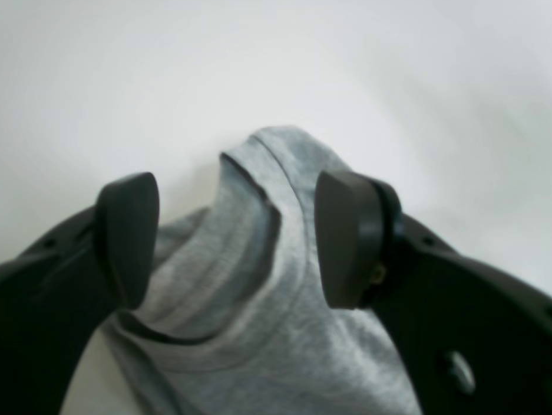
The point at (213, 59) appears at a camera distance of 0.27 metres.
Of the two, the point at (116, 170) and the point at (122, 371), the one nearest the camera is the point at (122, 371).
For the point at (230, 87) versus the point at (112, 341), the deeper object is the point at (230, 87).
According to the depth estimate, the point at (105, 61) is 0.27 metres from the camera.
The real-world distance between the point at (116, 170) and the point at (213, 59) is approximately 0.12 metres.
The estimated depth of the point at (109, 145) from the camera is 0.25 metres.
